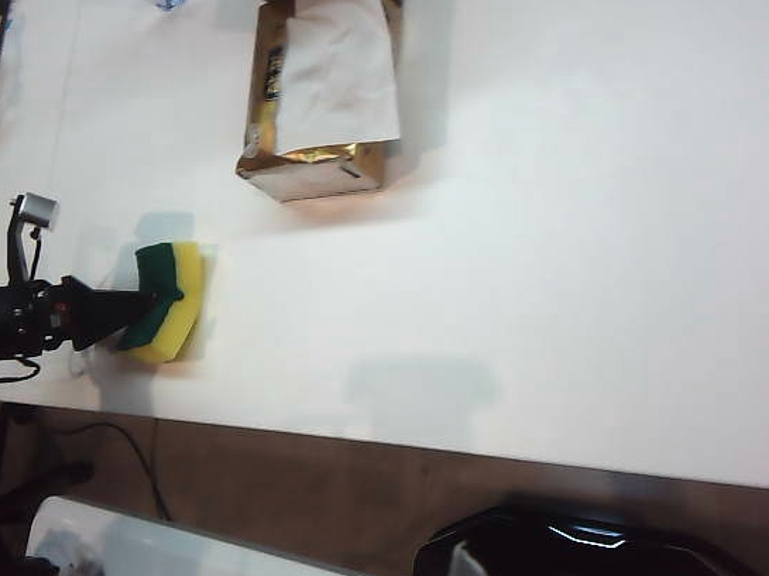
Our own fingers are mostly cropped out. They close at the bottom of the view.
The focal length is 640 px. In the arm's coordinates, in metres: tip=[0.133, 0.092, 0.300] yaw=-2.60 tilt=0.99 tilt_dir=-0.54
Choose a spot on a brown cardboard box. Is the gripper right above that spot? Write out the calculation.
Brown cardboard box: pixel (342, 168)
Going straight down, the gripper lands at: (663, 525)
Error right in the image ≈ -0.162 m
Error up in the image ≈ 0.220 m
Image right, in the arm's axes = (cos(yaw), sin(yaw)) = (cos(-2.60), sin(-2.60)) = (-0.857, -0.516)
Image up, in the arm's axes = (-sin(yaw), cos(yaw)) = (0.516, -0.857)
Move = error right × image right + error up × image up = -0.162 × (-0.857, -0.516) + 0.220 × (0.516, -0.857) = (0.252, -0.105) m
Target = tip + move = (0.133, 0.092) + (0.252, -0.105) = (0.385, -0.013) m
Length of the move = √(0.252² + (-0.105)²) = 0.273 m
Lined up (within 0.02 m)? 0.273 ≥ 0.02, so no
